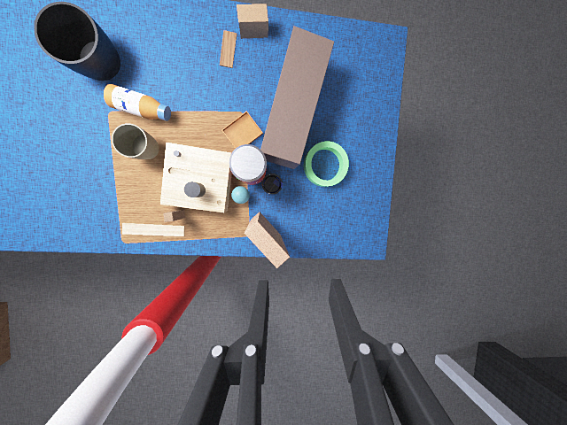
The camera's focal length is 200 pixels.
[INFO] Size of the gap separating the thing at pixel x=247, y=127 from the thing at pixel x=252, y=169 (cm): 1.8
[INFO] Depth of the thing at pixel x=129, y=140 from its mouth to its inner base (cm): 5.2
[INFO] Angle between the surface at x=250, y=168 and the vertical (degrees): 90
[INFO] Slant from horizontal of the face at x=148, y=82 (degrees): 0
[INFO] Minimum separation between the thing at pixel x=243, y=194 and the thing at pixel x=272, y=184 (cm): 3.2
